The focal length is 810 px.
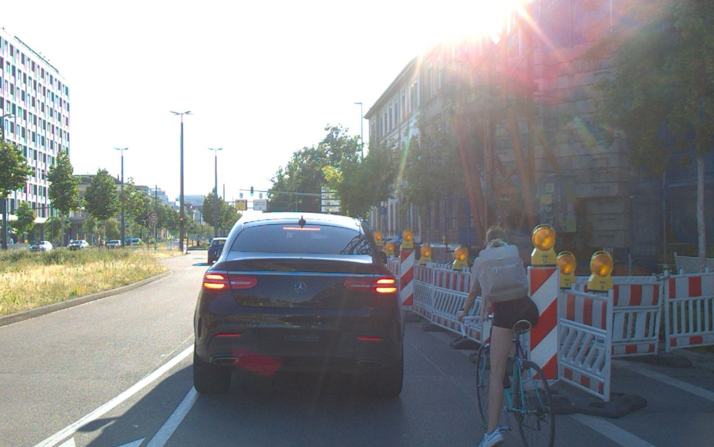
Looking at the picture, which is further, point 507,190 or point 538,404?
point 507,190

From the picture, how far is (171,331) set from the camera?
495 inches

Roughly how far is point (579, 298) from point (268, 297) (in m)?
3.14

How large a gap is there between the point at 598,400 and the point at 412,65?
45.8 m

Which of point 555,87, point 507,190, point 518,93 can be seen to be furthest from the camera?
point 555,87

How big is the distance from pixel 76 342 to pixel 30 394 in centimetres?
353

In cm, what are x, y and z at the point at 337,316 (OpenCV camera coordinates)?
(-17, 77, 701)

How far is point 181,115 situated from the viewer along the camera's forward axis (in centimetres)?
7320

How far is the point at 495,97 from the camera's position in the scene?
1512cm

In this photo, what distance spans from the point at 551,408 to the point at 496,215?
10.2 m

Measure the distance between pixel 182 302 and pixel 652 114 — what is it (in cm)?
1077

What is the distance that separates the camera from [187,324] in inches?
529

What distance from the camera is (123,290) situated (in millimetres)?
20709

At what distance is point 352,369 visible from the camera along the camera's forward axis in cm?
790

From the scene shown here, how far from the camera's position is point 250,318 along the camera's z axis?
6.99 metres

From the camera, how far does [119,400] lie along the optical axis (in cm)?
727

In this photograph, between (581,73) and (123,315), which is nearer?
(123,315)

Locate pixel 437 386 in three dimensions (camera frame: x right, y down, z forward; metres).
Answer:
(0.84, 1.62, 8.44)

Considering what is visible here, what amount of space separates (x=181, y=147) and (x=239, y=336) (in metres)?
68.0

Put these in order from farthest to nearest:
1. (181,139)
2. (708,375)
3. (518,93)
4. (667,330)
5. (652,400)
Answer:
(181,139), (518,93), (667,330), (708,375), (652,400)

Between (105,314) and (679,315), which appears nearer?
(679,315)

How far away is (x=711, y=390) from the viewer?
342 inches

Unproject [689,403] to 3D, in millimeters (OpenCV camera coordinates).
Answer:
(3206, 1652, 7921)
